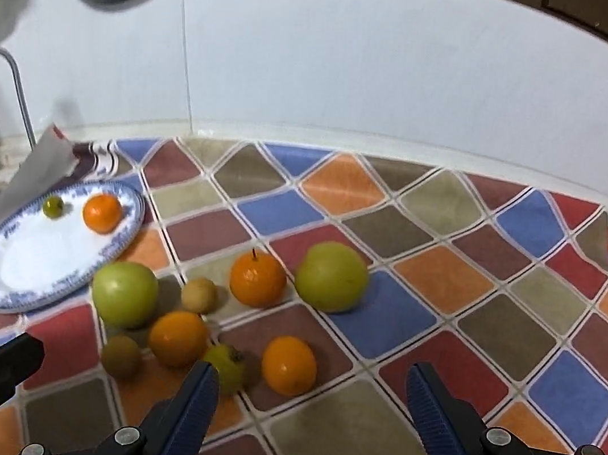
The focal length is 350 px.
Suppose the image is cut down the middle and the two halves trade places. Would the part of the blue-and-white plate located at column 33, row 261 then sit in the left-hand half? no
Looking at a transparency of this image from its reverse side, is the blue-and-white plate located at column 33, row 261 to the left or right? right
